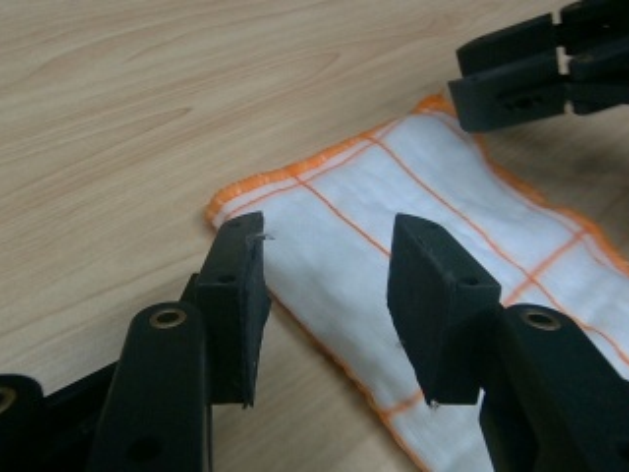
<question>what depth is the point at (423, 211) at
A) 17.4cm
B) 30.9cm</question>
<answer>A) 17.4cm</answer>
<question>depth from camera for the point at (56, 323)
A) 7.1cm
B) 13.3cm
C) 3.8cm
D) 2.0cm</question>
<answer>B) 13.3cm</answer>
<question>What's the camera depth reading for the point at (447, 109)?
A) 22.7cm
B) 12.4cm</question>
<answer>A) 22.7cm</answer>
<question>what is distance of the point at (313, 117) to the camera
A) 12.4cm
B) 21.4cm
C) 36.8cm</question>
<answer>B) 21.4cm</answer>
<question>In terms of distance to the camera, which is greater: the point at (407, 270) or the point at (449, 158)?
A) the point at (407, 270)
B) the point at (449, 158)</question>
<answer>B) the point at (449, 158)</answer>
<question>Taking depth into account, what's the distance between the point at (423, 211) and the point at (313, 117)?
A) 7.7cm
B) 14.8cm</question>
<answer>A) 7.7cm</answer>
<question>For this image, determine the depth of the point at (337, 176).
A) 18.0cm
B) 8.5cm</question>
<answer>A) 18.0cm</answer>
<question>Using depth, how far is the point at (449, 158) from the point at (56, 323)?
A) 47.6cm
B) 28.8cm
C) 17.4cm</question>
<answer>C) 17.4cm</answer>
